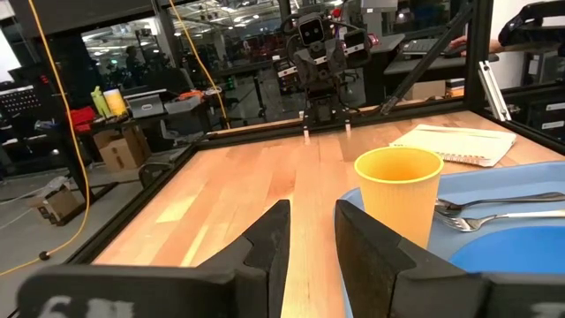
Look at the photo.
**Question:** What lateral and vertical jog brings the TCP onto the line toward the plate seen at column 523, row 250, in cm? A rough figure will do. Count right and down as positive.
**Answer:** 23, 12

**Question:** Should the jaws be shifted right to match up with the fork?
**Answer:** Yes.

**Question:** Gripper needs to go left or right to reach the orange-yellow cup seen at column 399, row 170?
**Answer:** right

**Question:** Please report the left/right offset of the spoon from the gripper. Measure in cm. A rough figure will do. Positive means right.
**Answer:** 21

**Question:** How far is it, along the gripper's heading, from the fingertips to the plate, in cm? A rough figure will do.
**Answer:** 14

**Question:** Along the line the hand is pointing, how far ahead of the fingertips does the fork lie, in cm? A rough figure will do.
**Answer:** 21

**Question:** In the image, to point at the fork, up or down for the end effector?
**Answer:** down

**Question:** How far forward, along the gripper's axis, is the spoon from the tips of the jaws, in cm? A rough figure will do.
**Answer:** 24

